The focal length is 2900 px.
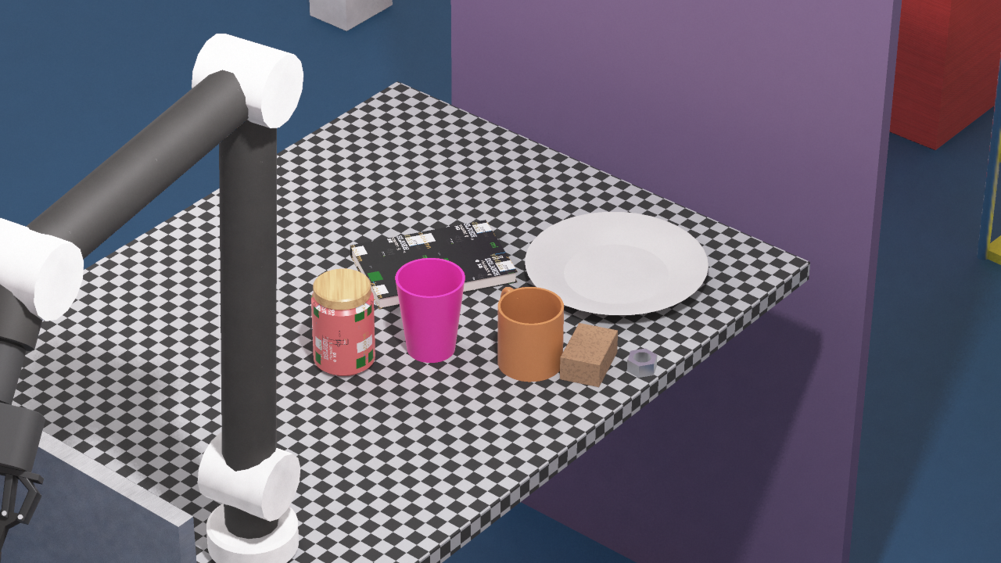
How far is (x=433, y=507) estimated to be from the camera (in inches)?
126.43

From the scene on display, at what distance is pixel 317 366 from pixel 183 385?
15.9 cm

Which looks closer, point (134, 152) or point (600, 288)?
point (134, 152)

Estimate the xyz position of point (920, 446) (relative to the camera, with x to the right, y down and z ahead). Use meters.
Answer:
(0.657, 0.258, 4.530)

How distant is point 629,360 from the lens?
11.188ft

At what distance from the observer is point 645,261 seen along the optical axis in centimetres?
360.1

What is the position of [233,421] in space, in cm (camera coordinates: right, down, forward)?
(-28.0, 14.7, 303.4)

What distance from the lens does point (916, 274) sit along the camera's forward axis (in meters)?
4.918

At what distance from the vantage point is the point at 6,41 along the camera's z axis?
5551 millimetres

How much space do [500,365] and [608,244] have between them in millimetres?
292

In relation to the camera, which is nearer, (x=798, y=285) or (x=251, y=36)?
(x=798, y=285)

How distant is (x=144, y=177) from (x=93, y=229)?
7.7 cm

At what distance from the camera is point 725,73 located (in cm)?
373.8

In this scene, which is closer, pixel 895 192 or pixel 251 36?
pixel 895 192

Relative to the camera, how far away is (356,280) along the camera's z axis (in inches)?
132.99

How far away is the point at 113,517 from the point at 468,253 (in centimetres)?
88.6

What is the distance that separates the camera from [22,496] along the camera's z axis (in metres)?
2.912
